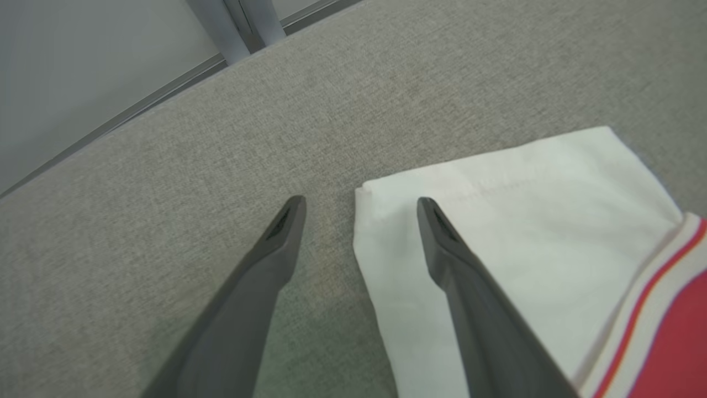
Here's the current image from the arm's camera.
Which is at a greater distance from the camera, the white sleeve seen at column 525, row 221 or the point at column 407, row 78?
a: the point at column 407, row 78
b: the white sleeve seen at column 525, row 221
a
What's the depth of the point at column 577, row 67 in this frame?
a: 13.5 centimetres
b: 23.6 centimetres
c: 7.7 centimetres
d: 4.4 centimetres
a
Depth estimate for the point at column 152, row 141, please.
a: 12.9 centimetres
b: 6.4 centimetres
a
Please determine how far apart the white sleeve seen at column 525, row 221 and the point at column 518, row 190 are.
1.4 centimetres.
